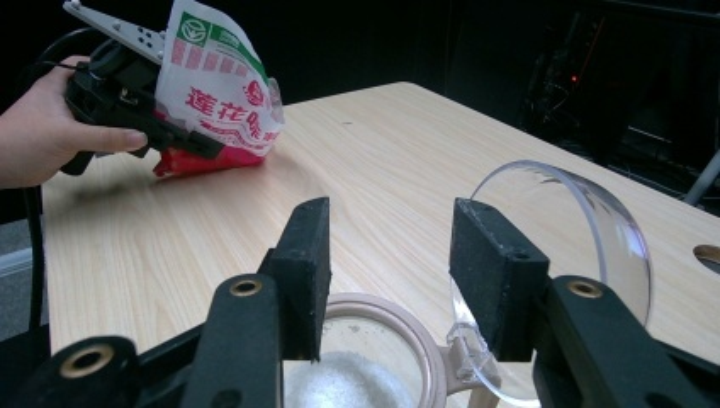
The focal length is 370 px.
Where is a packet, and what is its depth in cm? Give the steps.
Pixel: (216, 90)
Edge pixels: (157, 87), (279, 90)
Apparent span = √((279 - 157)² + (90 - 87)²) = 122 px
Real span ≈ 11.3 cm
Distance = focal length · real span / apparent span = 370 · 11.3 / 122 = 34.3 cm
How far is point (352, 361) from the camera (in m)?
0.17
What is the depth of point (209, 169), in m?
0.43
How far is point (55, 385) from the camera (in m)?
0.05
